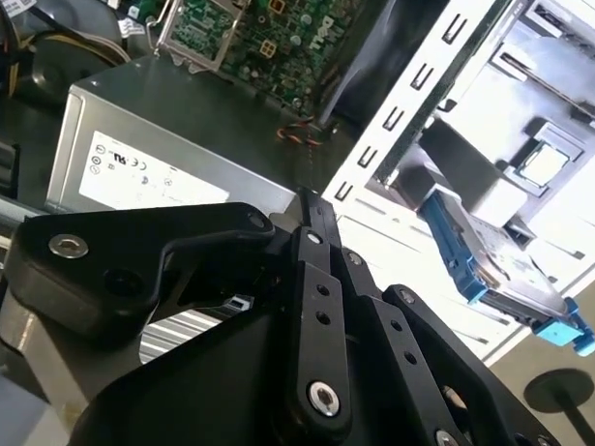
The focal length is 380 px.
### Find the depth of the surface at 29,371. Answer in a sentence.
In camera coordinates, the surface at 29,371 has a depth of 7 cm.

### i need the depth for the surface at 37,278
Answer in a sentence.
The surface at 37,278 sits 6 cm from the camera.

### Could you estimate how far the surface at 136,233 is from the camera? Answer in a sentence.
The surface at 136,233 is at a depth of 8 cm.

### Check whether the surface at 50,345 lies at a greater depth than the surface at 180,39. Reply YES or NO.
NO

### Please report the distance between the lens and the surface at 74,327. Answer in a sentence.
The surface at 74,327 sits 7 cm from the camera.

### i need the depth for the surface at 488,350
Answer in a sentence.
The distance between the lens and the surface at 488,350 is 52 cm.

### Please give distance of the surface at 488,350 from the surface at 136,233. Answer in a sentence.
Between the surface at 488,350 and the surface at 136,233, the distance is 55 cm.

